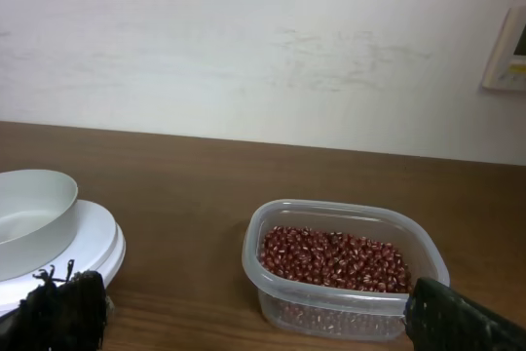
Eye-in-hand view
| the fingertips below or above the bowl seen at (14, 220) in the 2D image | Below. |
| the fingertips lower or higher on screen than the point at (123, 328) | Higher. |
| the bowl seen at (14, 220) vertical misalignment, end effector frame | 10.1 cm down. |
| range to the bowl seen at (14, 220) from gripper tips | 33.1 cm. |
